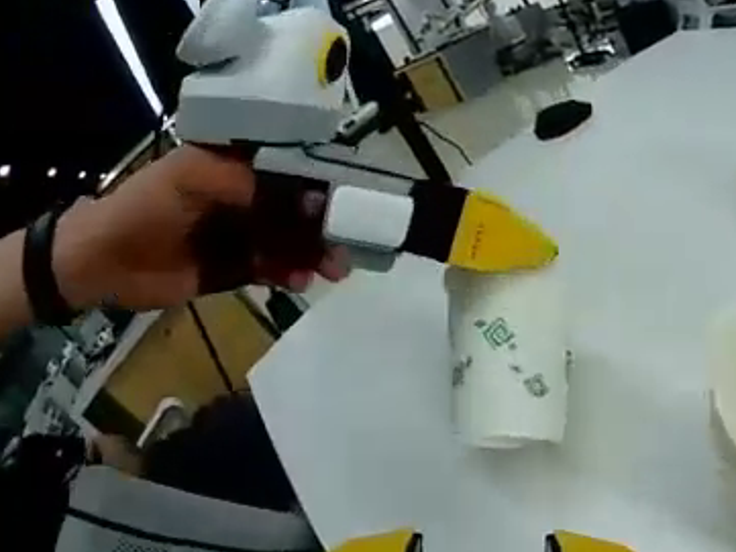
1. Estimate how far the surface at column 141, row 237 lies from the cup at column 504, row 355 in the physical scene. Tell me briefly.
I get 7.0 in.
2. What's the z-distance of the cup at column 504, row 355 from the camera? Tell me briefly.
About 6.9 in.
3. Distance between the surface at column 698, row 74 and the surface at column 325, row 53 please
Tell me briefly.
Roughly 25.6 in in a straight line.
4. Tell me how far it is between the surface at column 539, row 337 and the surface at column 618, row 147. Tell me briefly.
I'd say 14.5 in.
